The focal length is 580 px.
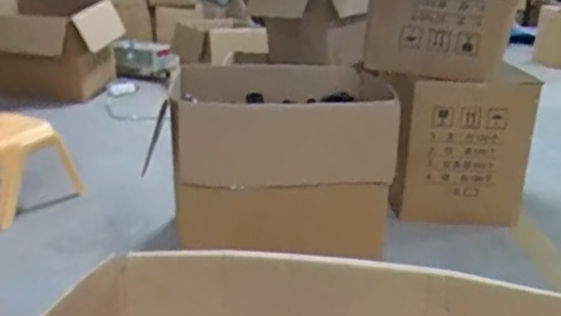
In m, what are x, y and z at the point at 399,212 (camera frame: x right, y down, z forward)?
(0.384, 0.175, 1.865)

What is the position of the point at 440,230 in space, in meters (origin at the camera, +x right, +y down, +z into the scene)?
(0.508, 0.229, 1.833)

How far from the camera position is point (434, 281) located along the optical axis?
0.688m

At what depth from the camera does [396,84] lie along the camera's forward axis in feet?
5.699

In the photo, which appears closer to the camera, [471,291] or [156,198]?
[471,291]

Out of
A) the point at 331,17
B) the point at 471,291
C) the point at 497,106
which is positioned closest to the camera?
the point at 471,291

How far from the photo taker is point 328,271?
70.7 centimetres

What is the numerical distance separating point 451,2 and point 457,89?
25.5 centimetres

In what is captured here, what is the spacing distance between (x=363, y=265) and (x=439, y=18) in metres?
1.136

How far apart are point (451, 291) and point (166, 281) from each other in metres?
0.342

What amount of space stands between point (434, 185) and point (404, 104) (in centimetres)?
27.6

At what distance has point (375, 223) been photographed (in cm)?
154.6

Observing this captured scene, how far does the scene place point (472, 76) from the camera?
169.2 centimetres

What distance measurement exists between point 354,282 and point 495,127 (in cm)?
119.9

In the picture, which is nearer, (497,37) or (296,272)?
(296,272)

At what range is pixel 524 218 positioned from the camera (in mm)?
1850

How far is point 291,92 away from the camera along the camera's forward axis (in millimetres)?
1705

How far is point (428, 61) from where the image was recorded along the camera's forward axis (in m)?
1.695

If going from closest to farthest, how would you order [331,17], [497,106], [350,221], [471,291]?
[471,291] → [350,221] → [497,106] → [331,17]

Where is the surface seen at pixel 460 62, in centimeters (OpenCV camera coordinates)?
(51.9, -27.6, 167.2)

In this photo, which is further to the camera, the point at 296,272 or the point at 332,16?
the point at 332,16

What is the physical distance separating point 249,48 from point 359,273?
6.845ft

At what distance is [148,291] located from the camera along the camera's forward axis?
0.704 meters
